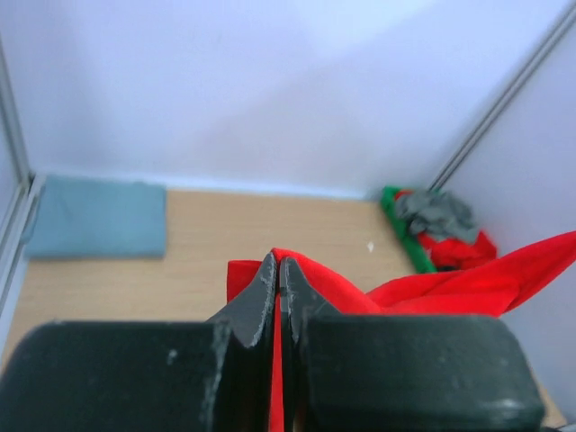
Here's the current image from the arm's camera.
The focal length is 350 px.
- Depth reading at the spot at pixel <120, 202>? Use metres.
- 0.788 metres
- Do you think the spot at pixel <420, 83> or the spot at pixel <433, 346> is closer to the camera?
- The spot at pixel <433, 346>
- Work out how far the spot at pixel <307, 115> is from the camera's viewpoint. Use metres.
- 0.893 metres
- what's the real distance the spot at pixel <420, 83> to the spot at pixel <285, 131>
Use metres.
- 0.370 metres
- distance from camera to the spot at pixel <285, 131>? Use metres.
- 0.913 metres
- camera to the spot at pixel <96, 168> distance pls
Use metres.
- 0.854 metres
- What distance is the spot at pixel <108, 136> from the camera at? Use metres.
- 0.803 metres
